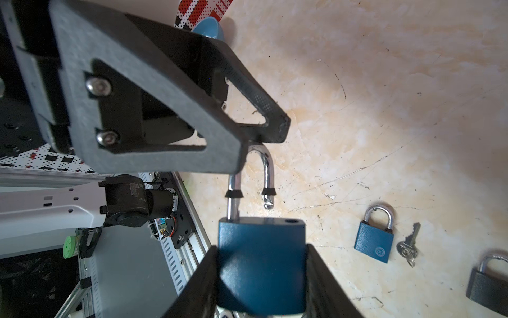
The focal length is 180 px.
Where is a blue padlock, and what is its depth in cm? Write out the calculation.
Position in the image: (262, 244)
Endpoints: (218, 243), (305, 244)
Size in pixels = √((305 - 218)² + (244 - 243)²) = 87 px
Real size ≈ 4.1 cm
Distance = focal length · real size / size in pixels = 180 · 4.1 / 87 = 8.5 cm
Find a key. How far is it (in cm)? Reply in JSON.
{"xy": [406, 248], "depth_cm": 21.6}
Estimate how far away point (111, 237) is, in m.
0.575
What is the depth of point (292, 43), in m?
0.351
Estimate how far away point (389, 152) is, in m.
0.243
